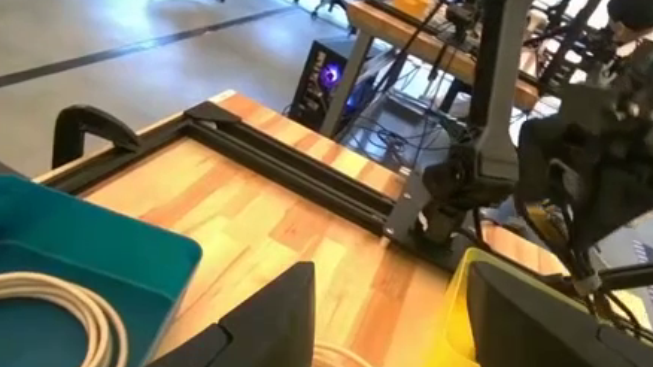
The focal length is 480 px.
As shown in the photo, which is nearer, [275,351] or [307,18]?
[275,351]

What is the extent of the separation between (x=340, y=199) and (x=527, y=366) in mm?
586

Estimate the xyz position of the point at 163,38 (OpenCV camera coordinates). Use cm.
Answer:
(-107.0, -95.4, 327.0)

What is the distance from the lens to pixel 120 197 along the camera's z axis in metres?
0.535

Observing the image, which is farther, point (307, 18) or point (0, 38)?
point (307, 18)

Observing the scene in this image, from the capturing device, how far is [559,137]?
1.406 ft

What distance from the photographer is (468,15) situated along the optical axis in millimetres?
1814

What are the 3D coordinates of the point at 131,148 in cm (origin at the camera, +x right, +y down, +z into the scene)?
(-22.7, -4.1, 58.0)

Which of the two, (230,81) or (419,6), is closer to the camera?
(419,6)

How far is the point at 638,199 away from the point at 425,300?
265mm

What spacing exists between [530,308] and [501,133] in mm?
516

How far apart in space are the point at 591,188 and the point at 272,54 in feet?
11.429

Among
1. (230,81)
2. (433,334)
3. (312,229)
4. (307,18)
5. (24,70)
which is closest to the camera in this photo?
(433,334)

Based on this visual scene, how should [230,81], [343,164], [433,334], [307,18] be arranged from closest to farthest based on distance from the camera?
1. [433,334]
2. [343,164]
3. [230,81]
4. [307,18]

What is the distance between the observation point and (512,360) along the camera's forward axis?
0.081 m

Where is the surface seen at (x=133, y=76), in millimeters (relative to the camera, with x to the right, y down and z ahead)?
(-1050, -579, 2709)

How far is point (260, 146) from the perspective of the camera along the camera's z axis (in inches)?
27.80

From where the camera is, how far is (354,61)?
1997mm

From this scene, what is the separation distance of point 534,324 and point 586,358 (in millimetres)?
12

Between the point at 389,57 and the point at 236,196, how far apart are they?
2.408m

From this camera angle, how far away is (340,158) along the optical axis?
770mm

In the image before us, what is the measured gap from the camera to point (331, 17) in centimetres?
506.6

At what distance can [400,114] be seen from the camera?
10.042 ft
